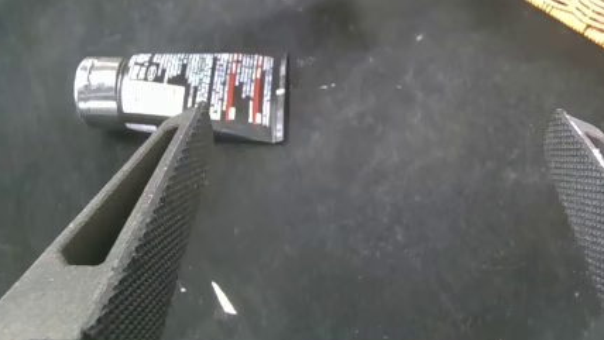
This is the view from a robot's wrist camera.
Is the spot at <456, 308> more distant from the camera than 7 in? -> yes
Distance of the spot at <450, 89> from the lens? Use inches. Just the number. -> 11.1
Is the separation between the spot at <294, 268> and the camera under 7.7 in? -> no
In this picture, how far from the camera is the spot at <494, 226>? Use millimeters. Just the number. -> 237
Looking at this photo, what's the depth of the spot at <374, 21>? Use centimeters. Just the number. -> 32.5
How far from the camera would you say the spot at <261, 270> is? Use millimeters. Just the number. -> 256
